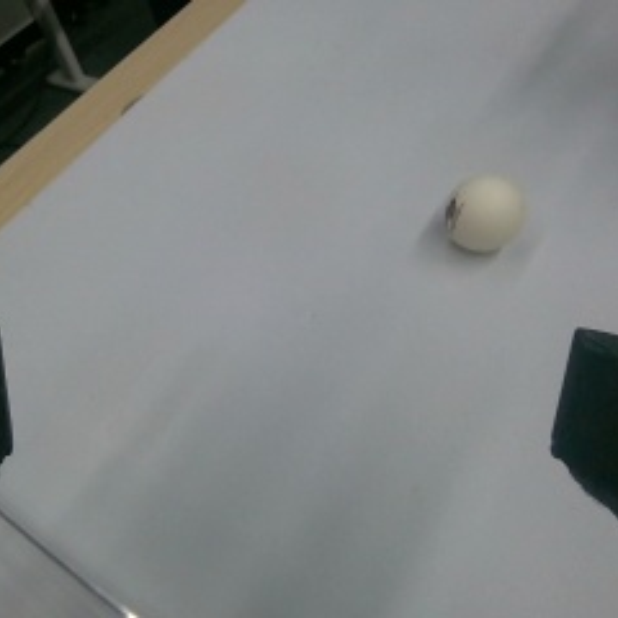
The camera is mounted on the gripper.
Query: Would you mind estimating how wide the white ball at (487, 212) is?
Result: 3.8 centimetres
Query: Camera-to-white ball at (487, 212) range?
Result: 28.3 centimetres
